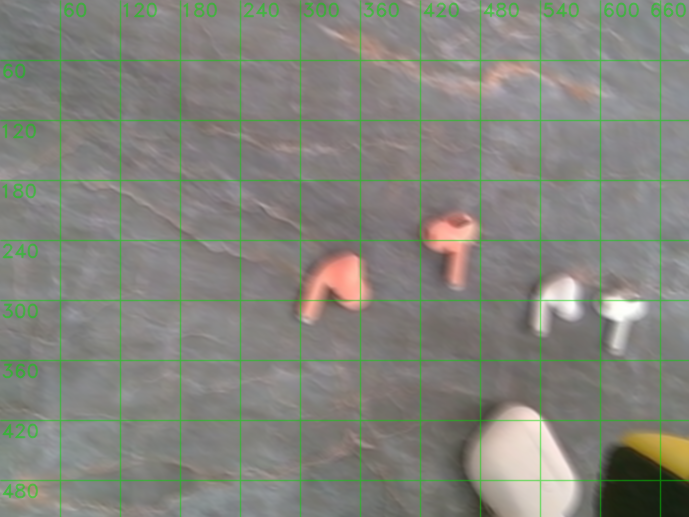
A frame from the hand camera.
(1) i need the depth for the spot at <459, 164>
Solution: 30.7 centimeters
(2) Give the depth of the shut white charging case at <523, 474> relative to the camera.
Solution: 30.0 centimeters
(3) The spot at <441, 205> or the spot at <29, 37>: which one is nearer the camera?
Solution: the spot at <29, 37>
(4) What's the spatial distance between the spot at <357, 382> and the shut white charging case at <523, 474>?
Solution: 8.8 centimeters
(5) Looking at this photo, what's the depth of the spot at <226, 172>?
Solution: 24.0 centimeters
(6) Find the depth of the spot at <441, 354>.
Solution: 30.0 centimeters
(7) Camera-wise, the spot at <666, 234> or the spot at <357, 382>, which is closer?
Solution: the spot at <357, 382>
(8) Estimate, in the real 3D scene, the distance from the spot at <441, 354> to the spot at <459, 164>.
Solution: 8.7 centimeters
